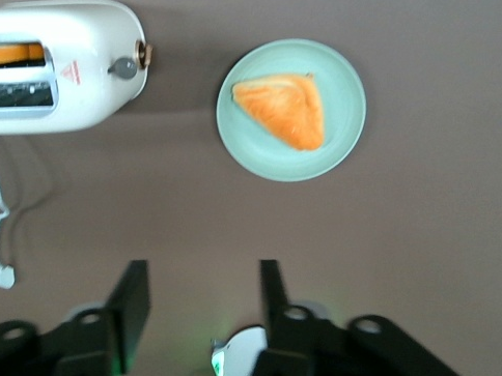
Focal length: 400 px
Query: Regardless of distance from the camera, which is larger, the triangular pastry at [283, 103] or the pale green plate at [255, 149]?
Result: pale green plate
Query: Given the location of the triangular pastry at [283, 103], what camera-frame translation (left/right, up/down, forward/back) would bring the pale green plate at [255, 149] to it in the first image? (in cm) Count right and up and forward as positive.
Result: +3.2, +6.3, -6.9
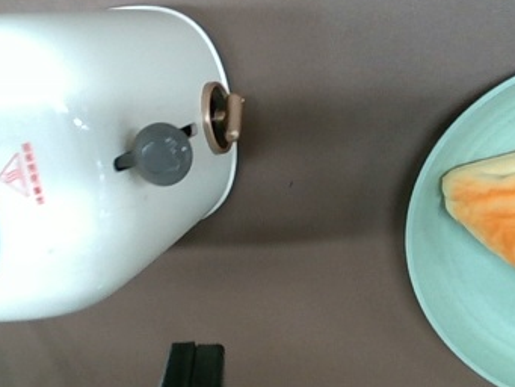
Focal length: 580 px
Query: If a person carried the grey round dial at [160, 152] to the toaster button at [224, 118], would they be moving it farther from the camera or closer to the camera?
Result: farther
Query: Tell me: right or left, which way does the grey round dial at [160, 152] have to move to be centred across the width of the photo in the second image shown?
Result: right
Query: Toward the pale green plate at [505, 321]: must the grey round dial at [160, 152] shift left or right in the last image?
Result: right
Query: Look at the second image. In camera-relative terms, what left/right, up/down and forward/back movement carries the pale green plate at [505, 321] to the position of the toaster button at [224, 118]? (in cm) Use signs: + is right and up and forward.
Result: -16.4, +11.7, -1.8
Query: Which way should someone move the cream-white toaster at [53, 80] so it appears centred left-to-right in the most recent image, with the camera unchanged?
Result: right
